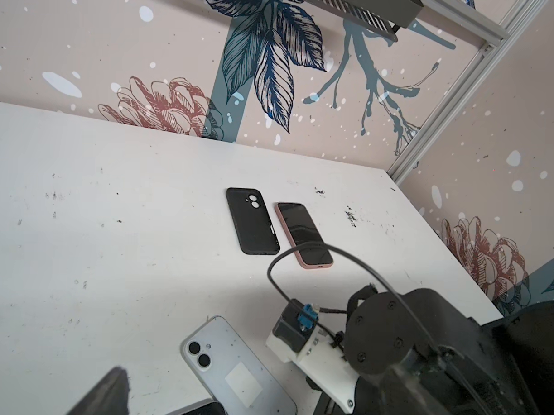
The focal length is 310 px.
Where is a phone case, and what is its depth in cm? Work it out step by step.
Location: (235, 377)
Opposite edges: (221, 403), (264, 368)
Size in the image = √((264 - 221)² + (403 - 368)²) = 55 px
Actual size ≈ 6.7 cm
Depth = focal length × actual size / size in the image = 310 × 6.7 / 55 = 37.8 cm
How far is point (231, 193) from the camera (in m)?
0.604
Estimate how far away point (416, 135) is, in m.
0.928
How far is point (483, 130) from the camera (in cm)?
78.4
